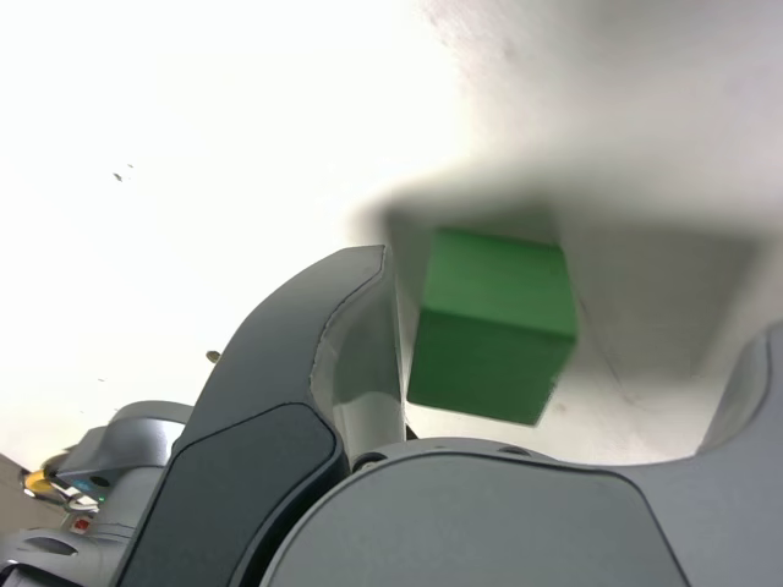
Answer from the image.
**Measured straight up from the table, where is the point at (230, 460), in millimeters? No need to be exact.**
96

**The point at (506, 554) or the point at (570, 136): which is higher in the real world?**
point at (506, 554)

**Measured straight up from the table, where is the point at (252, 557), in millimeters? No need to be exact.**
108

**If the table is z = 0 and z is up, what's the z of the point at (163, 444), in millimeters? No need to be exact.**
16

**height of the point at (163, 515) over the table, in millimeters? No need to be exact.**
105

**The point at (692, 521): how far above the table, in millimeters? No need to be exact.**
99

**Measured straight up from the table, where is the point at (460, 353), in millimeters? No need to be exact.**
43

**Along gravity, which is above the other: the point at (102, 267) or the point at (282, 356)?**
point at (282, 356)

